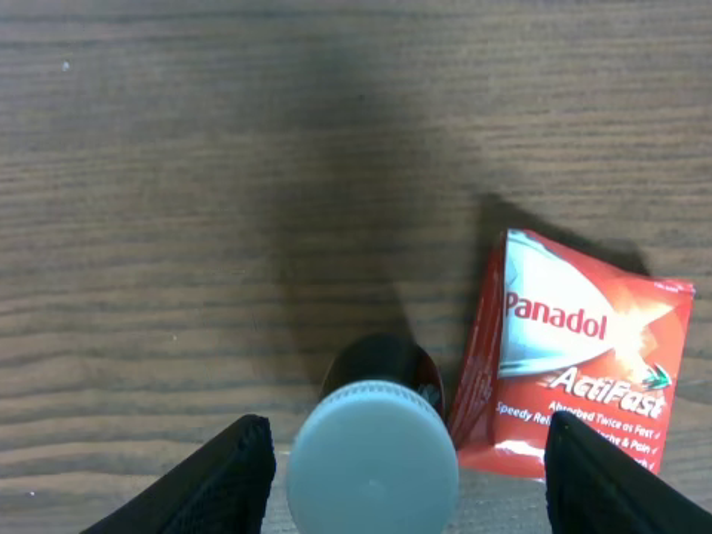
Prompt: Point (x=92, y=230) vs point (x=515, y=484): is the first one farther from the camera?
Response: yes

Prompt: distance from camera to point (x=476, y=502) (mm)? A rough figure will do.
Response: 179

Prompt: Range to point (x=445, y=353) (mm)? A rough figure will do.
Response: 189

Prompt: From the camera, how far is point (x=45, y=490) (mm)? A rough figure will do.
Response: 190

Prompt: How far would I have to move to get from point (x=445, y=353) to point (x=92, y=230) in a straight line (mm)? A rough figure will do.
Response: 154

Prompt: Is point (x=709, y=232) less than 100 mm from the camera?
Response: no

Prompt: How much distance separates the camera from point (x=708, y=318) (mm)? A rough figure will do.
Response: 185

